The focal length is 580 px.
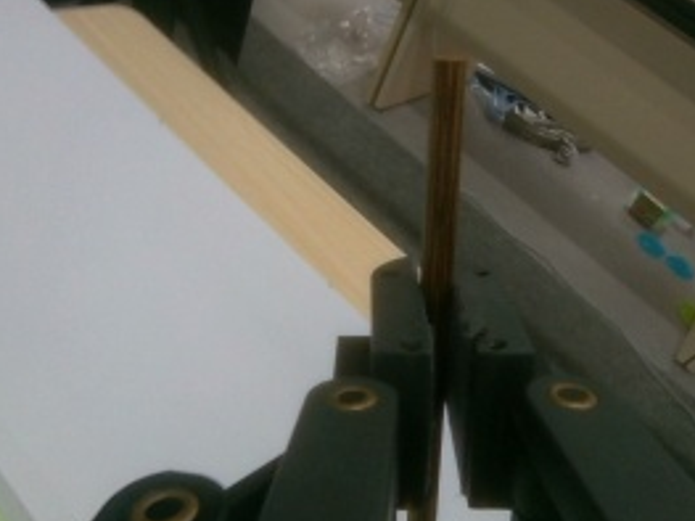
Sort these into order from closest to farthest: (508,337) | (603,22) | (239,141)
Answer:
1. (508,337)
2. (239,141)
3. (603,22)

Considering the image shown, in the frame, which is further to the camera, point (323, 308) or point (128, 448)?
point (323, 308)

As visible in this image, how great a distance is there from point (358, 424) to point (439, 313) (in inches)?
1.37

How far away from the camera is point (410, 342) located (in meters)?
0.08

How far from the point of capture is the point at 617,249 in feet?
6.08

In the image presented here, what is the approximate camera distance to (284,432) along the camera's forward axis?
324 millimetres

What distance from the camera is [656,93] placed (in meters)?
1.37

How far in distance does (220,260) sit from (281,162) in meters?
0.14

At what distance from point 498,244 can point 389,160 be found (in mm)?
409

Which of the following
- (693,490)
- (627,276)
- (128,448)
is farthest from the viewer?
(627,276)

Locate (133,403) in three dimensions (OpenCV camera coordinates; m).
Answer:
(-0.113, 0.076, 0.310)

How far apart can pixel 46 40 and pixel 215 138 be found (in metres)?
0.16

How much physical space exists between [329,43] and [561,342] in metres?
1.26

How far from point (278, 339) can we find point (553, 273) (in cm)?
144.7

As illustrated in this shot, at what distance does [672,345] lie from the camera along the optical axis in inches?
63.75

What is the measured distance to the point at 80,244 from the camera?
1.200ft

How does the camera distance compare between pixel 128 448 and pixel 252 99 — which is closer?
pixel 128 448

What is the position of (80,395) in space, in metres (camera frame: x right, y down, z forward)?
(-0.138, 0.070, 0.305)

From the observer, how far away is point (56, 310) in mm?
332

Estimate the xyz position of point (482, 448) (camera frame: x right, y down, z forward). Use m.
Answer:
(0.018, 0.025, 0.076)

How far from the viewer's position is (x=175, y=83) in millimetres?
528

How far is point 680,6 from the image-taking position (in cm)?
124.3

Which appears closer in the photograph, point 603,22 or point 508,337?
point 508,337
